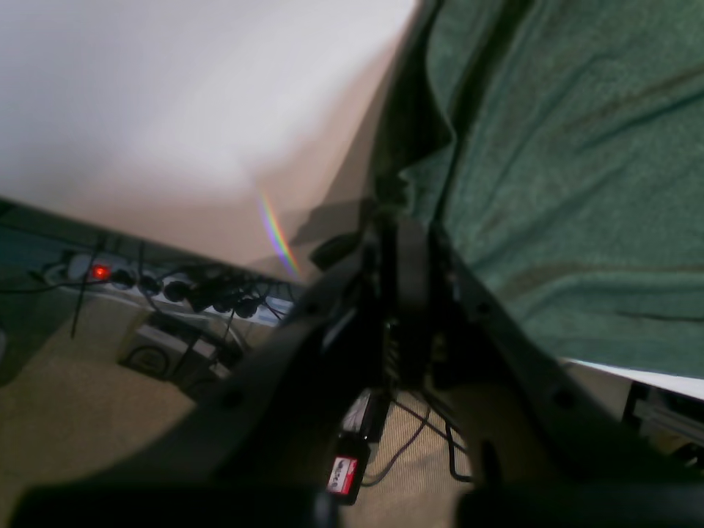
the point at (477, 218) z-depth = 15.8 centimetres
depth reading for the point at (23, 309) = 83.0 centimetres
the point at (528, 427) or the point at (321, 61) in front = The point at (528, 427)
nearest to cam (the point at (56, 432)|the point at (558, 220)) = The point at (558, 220)
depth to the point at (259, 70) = 14.6 centimetres
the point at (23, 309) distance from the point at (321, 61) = 92.3 centimetres
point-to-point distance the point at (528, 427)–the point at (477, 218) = 11.2 centimetres
